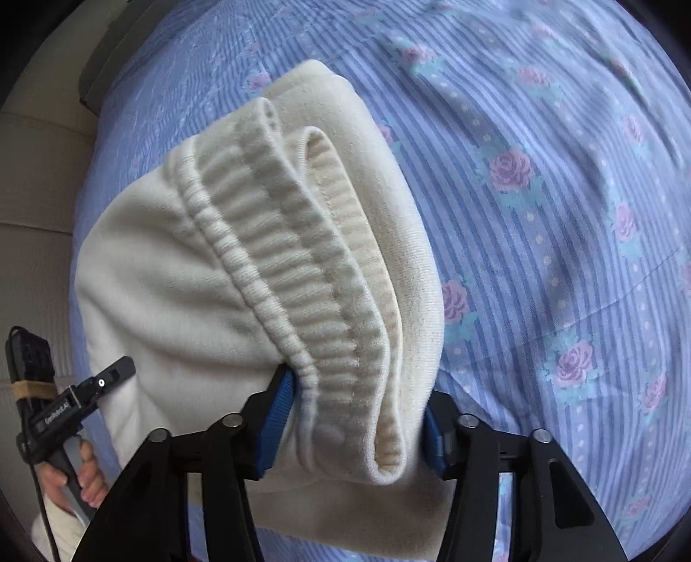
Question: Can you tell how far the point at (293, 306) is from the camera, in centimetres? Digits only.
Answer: 9.1

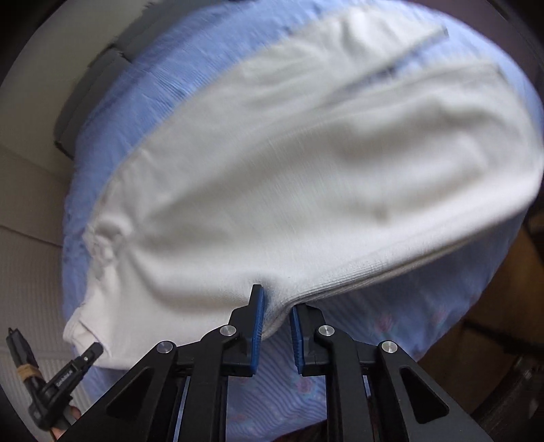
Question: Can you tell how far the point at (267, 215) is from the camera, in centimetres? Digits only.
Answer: 19.7

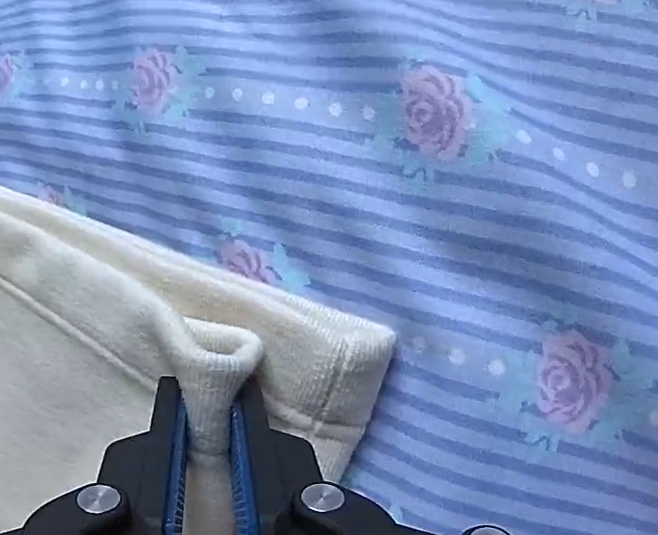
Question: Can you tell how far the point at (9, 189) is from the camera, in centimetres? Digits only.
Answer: 16.5

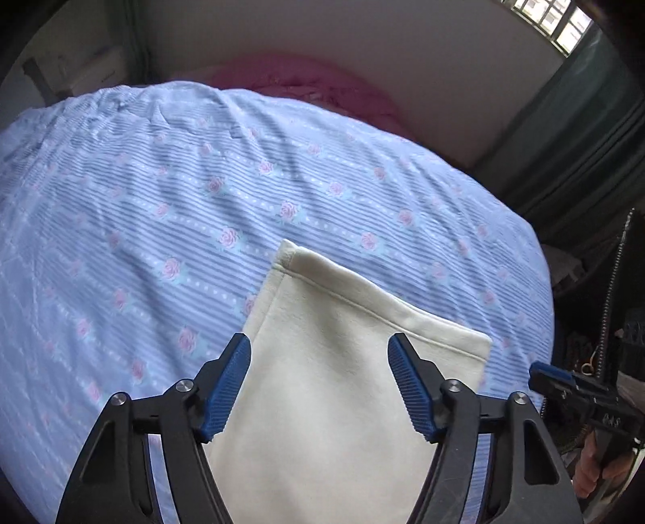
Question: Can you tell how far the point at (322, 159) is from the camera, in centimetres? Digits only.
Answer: 30.7

